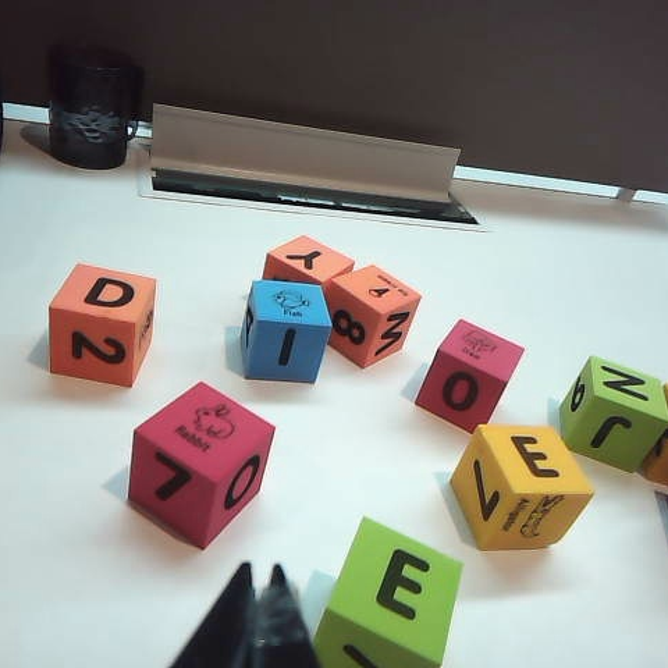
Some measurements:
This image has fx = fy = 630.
Input: Suppose someone exchanges the positions of the lime green block at (387, 613) and the orange block at (103, 306); where would the lime green block at (387, 613) sit relative to the orange block at (103, 306) in the photo, right or left?
Output: left
Input: Which side edge of the image is the orange block at (103, 306) not close to, right or left?
Output: right
Input: First claim: the orange block at (103, 306) is closer to the camera than the lime green block at (387, 613). Second claim: the lime green block at (387, 613) is closer to the camera than the orange block at (103, 306). Which should be rejected, the second claim or the first claim?
Output: the first claim
Input: If the red block at (202, 448) were pushed to the right in the image, would it end up nearer the photo's centre?
Output: yes
Input: Would a leftward swipe starting at the lime green block at (387, 613), as seen by the camera, head toward the red block at (202, 448)?
Output: yes
